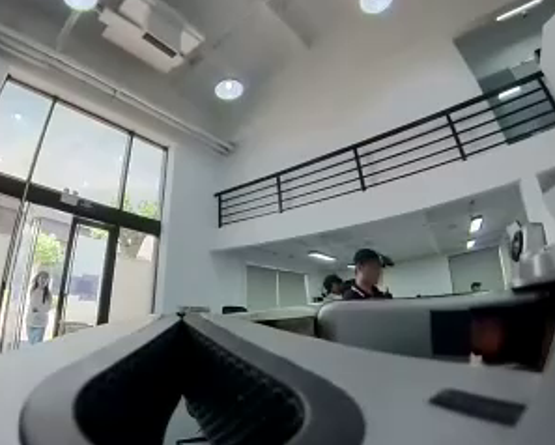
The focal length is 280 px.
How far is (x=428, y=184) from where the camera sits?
420.0cm

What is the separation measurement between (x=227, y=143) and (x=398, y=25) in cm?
440.5

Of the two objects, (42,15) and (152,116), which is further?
(152,116)

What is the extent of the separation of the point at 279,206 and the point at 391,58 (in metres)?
3.47

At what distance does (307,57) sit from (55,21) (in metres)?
5.28

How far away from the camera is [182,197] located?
18.550ft

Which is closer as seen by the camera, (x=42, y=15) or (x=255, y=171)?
(x=42, y=15)

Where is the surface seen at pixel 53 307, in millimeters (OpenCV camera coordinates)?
(-3185, 1420, 3318)

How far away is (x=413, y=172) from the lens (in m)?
4.35

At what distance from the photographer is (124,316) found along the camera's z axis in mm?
4389

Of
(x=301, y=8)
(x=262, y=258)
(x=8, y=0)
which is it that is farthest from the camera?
(x=262, y=258)

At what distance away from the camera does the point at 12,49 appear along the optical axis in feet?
8.34

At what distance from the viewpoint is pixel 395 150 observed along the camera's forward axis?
4624 millimetres

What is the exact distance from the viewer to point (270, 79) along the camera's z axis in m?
6.35

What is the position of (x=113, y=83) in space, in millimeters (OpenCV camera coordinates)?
(-2776, -2453, 3994)

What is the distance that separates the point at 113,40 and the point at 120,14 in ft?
1.65

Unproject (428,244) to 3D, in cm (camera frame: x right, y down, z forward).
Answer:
(360.3, 56.0, 690.7)

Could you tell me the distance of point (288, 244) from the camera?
6.31 metres

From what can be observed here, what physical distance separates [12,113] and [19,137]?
0.46 m

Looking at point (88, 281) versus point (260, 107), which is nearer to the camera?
point (88, 281)

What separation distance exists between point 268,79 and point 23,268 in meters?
6.37

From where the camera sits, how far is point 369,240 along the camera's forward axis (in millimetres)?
6230

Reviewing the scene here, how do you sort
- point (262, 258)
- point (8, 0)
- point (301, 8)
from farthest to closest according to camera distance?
point (262, 258)
point (301, 8)
point (8, 0)
